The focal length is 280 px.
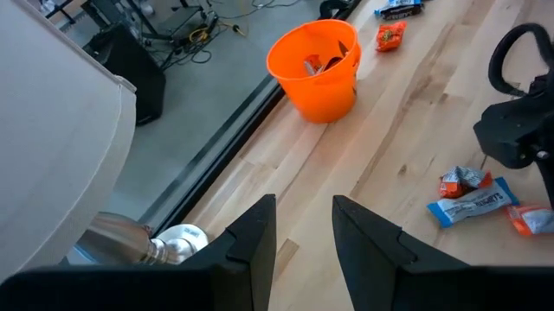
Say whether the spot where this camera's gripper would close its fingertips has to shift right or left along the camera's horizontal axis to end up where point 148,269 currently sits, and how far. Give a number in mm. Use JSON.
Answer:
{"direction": "left", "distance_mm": 27}

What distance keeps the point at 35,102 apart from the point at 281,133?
38.1 centimetres

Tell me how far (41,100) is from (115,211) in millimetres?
2032

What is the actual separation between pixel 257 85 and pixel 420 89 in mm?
1746

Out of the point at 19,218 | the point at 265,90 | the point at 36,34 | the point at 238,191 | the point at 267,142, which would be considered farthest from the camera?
the point at 265,90

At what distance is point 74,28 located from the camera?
7.606 feet

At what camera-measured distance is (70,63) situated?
0.194 meters

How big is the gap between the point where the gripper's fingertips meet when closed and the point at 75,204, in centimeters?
14.4

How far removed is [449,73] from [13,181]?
21.22 inches

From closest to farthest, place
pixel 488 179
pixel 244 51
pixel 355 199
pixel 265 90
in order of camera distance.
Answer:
pixel 488 179 → pixel 355 199 → pixel 265 90 → pixel 244 51

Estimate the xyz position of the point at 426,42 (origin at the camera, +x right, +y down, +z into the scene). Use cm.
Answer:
(27.0, -21.2, 51.0)

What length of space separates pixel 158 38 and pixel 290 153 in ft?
9.902

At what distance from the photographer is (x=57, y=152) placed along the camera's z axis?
0.164 meters

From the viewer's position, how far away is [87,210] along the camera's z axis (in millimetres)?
171

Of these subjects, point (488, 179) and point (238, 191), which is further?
point (238, 191)

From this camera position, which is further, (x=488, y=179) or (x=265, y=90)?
(x=265, y=90)

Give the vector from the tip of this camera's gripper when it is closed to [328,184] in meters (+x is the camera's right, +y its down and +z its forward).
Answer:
(0.063, 0.020, 0.309)

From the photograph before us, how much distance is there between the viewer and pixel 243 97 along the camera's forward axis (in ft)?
6.834

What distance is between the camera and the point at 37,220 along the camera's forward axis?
0.153m

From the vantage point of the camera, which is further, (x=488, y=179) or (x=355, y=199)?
(x=355, y=199)

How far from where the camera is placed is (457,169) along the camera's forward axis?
338 millimetres

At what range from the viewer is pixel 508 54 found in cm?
43.1

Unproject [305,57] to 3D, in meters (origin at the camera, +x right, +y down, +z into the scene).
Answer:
(0.046, -0.182, 0.505)

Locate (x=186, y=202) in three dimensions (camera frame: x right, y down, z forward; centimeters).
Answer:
(-16.0, 7.7, 48.2)

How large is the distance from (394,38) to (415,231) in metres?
0.370

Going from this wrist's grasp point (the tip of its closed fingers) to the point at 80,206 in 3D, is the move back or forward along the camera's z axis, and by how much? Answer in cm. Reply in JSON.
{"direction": "forward", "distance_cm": 5.8}

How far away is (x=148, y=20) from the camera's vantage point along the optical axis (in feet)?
10.232
